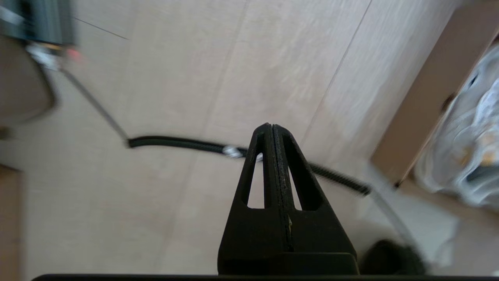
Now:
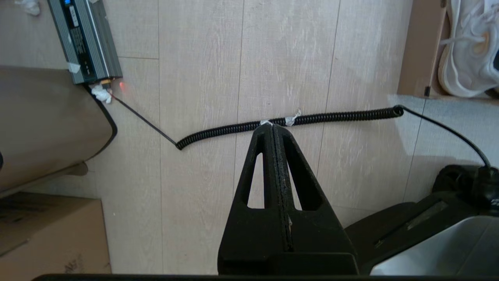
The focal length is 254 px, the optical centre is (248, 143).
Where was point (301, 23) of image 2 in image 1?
[299, 58]
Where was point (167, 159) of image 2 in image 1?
[114, 152]
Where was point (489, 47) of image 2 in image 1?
[467, 163]
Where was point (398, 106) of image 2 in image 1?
[366, 187]
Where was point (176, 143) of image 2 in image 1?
[128, 140]
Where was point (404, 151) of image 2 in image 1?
[356, 214]
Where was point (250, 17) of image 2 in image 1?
[247, 30]
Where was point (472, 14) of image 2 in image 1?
[462, 119]
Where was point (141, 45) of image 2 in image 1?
[109, 15]
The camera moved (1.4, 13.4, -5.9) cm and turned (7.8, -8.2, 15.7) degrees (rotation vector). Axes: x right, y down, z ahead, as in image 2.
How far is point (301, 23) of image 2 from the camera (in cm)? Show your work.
Match in image 1: (299, 58)
Lens distortion: small
Without the rotation = (299, 58) rotated by (-7.8, 8.2, -15.7) degrees = (314, 77)
Shift in y = 77 - 23 = 54 px
Pixels from centre = 77 - 143 = -66 px
Depth = (focal length × move down - pixels from centre × move ahead) / shift = (254 × 13.4 - (-66) × (-5.9)) / 54 = (3403.6 - 389.4) / 54 = 3014.2 / 54 = 55.8 cm
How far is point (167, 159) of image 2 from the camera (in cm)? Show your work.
Match in image 1: (114, 152)
Lens distortion: small
Without the rotation = (114, 152) rotated by (-7.8, 8.2, -15.7) degrees = (166, 215)
Shift in y = 215 - 159 = 56 px
Pixels from centre = 215 - 143 = 72 px
Depth = (focal length × move down - pixels from centre × move ahead) / shift = (254 × 13.4 - 72 × (-5.9)) / 56 = (3403.6 - (-424.8)) / 56 = 3828.4 / 56 = 68.4 cm
